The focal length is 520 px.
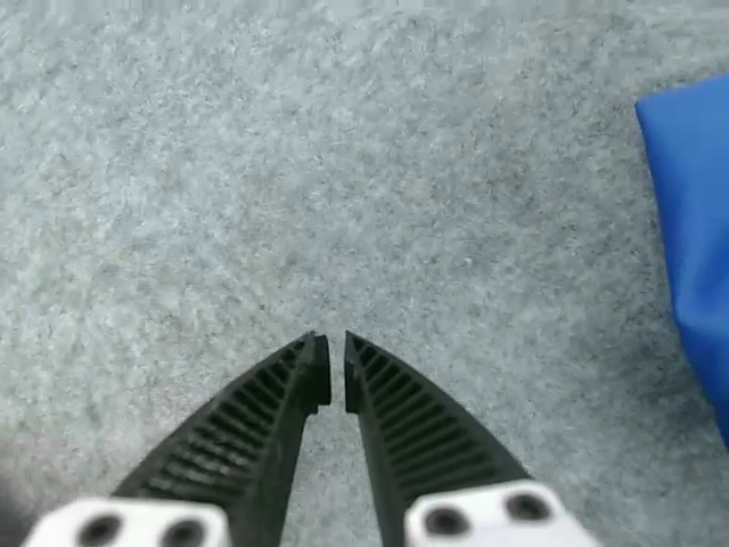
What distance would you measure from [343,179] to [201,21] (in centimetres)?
11.6

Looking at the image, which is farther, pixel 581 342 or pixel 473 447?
pixel 581 342

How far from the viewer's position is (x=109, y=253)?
0.877ft

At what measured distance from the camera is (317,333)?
0.752 ft

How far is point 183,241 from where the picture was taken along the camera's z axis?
0.834ft

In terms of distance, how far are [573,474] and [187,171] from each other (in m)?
0.216

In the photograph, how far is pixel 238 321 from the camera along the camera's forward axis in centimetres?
24.3

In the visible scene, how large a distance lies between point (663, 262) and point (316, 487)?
166mm

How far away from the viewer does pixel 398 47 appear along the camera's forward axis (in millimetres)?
228

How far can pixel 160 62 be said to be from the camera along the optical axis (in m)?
0.266

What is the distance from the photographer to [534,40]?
212 mm

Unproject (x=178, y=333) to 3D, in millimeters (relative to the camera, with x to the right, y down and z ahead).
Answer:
(-88, 32, 252)

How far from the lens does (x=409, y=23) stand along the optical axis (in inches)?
8.99

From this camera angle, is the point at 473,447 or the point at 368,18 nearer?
the point at 473,447

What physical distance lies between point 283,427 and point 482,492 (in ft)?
0.137

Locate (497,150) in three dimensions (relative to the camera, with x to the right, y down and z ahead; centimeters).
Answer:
(5.6, -4.7, 21.1)

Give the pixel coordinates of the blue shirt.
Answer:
[695, 218]
